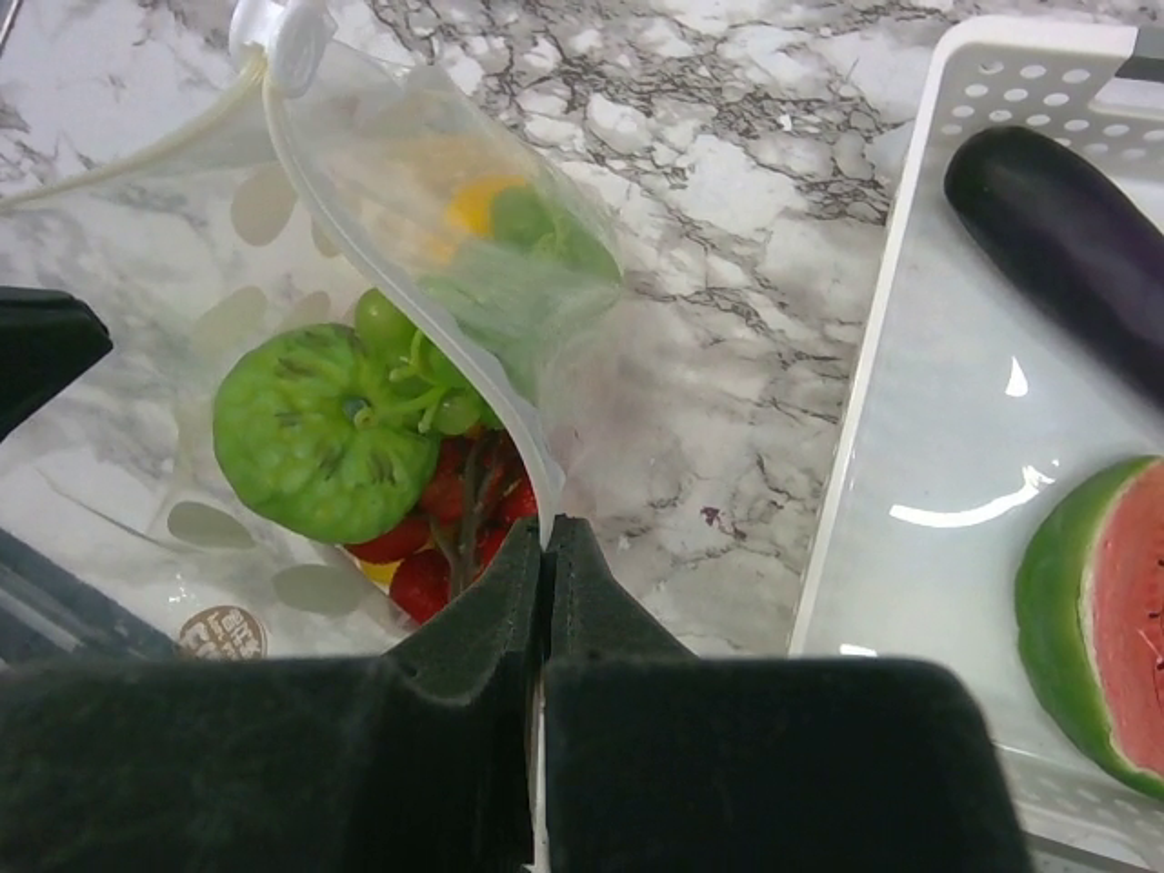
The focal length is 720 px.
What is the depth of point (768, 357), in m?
0.348
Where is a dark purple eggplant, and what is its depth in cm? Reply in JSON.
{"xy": [1064, 235], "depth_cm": 27.9}
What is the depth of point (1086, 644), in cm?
28.0
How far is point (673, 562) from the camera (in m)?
0.356
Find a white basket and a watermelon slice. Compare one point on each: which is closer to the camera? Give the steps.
White basket: at (979, 413), depth ≈ 32.6 cm
Watermelon slice: at (1088, 586), depth ≈ 28.1 cm
Compare the depths: 28.1 < 32.6
Closer to the camera: watermelon slice
